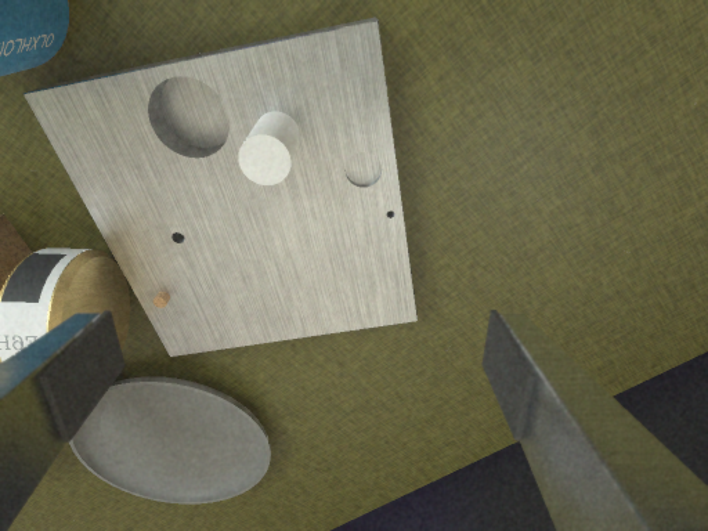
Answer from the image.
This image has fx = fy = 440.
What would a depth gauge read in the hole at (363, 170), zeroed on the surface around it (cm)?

~0.4 centimeters

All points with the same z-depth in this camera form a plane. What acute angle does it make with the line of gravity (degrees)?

~57°

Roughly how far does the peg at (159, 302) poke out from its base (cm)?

~0.7 centimeters

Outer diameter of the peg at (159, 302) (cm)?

~0.8 centimeters

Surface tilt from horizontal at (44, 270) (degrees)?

~78°

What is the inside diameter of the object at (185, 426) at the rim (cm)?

~16.5 centimeters

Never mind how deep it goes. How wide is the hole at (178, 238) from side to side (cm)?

~0.8 centimeters

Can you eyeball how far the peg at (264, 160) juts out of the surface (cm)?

~4.2 centimeters

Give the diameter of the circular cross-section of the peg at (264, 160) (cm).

~2.3 centimeters

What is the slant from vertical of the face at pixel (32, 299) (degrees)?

~37°

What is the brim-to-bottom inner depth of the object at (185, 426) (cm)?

~1.5 centimeters

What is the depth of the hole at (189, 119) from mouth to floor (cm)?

~1.8 centimeters

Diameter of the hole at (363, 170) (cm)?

~2.0 centimeters

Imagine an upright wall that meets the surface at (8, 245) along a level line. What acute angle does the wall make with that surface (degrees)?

~0°

